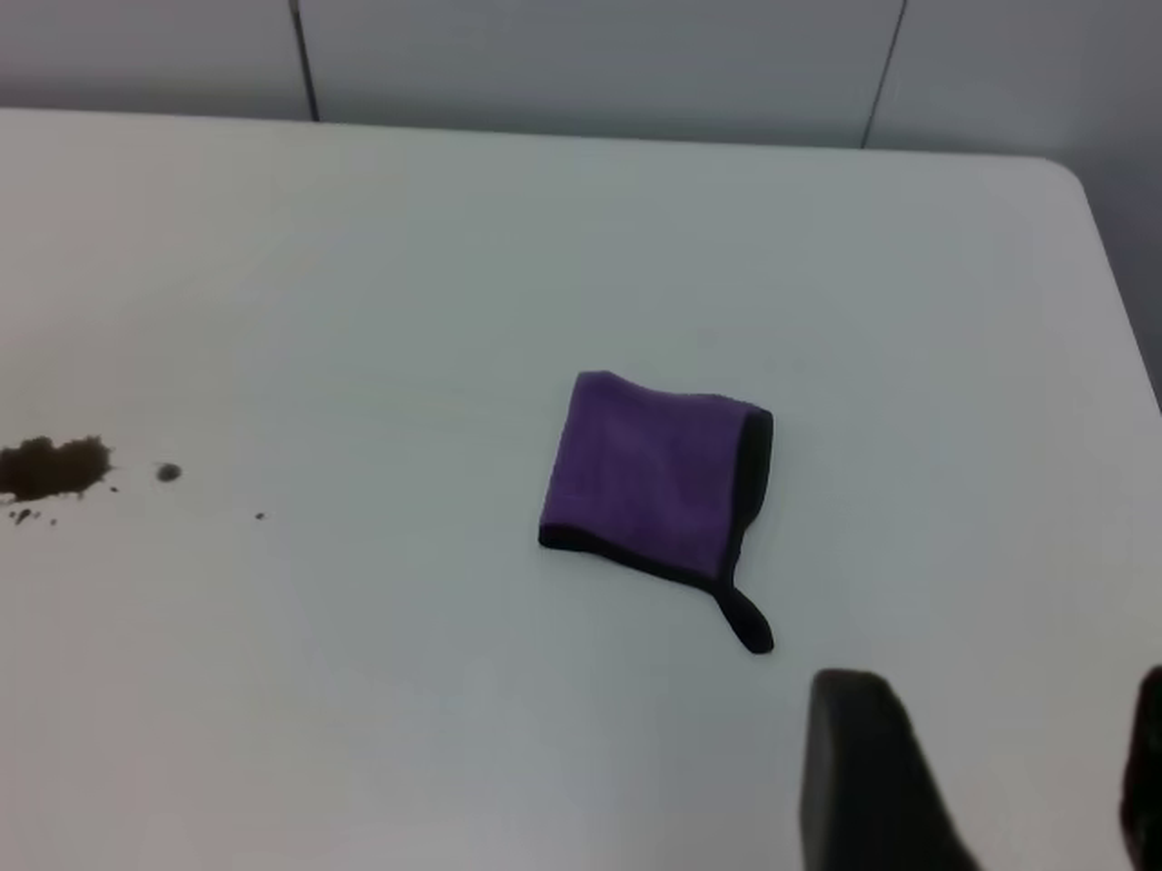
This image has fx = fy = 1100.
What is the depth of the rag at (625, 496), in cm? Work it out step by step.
Actual span ≈ 11.0 cm
Endpoints: (550, 478), (749, 527)
Span in the image = √((749 − 550)² + (527 − 478)²) = 205 px
Depth = focal length × actual span / span in the image = 1100 × 11.0 / 205 = 59.0 cm
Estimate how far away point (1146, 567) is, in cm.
59.7
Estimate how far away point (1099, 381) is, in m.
0.671
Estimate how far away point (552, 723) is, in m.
0.539
